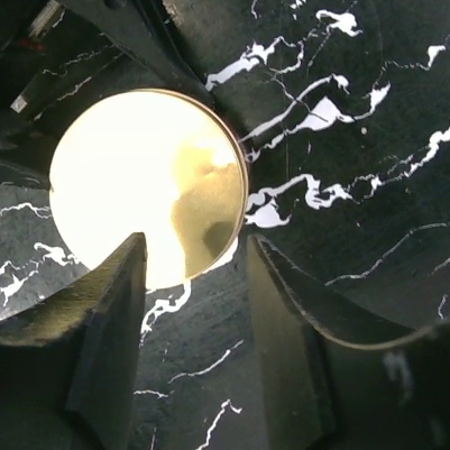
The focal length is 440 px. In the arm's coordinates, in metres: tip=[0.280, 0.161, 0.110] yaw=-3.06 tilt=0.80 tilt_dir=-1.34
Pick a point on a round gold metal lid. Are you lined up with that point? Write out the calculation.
Round gold metal lid: pixel (148, 163)
Going straight down, the gripper lands at: (206, 229)
Gap right in the picture ≈ -0.024 m
Gap up in the picture ≈ 0.026 m
Picture right, in the arm's axes = (cos(yaw), sin(yaw)) = (cos(-3.06), sin(-3.06)) = (-0.997, -0.082)
Picture up, in the arm's axes = (-sin(yaw), cos(yaw)) = (0.082, -0.997)
Move = gap right × picture right + gap up × picture up = -0.024 × (-0.997, -0.082) + 0.026 × (0.082, -0.997) = (0.026, -0.024) m
Target = tip + move = (0.280, 0.161) + (0.026, -0.024) = (0.306, 0.137) m
Distance to move = √(0.026² + (-0.024)²) = 0.035 m
Lined up (within 0.02 m)? 0.035 ≥ 0.02, so no
